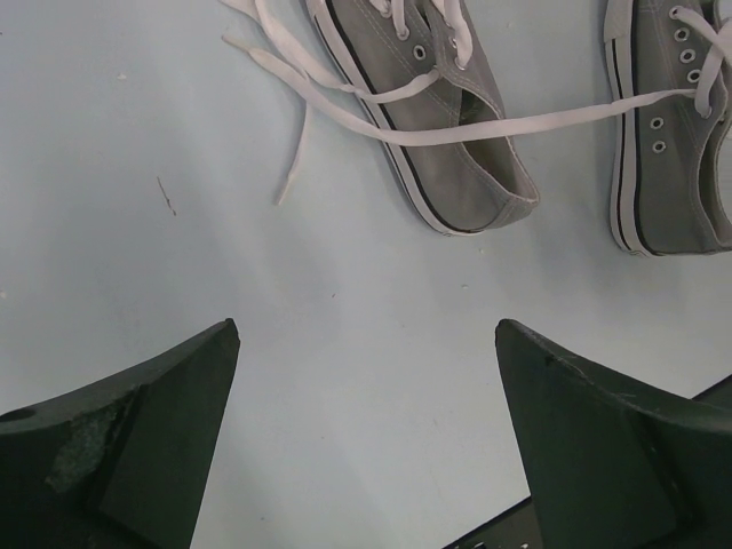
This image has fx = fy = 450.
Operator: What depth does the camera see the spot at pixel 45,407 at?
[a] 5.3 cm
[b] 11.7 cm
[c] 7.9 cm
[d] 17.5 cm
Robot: c
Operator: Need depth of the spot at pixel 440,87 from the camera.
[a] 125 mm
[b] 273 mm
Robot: b
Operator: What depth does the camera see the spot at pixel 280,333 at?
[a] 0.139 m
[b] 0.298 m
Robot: b
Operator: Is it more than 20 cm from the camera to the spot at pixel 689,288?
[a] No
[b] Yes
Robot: b
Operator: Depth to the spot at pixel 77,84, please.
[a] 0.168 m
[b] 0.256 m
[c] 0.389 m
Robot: b
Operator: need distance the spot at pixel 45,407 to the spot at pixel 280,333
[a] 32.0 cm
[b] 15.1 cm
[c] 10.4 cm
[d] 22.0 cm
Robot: d
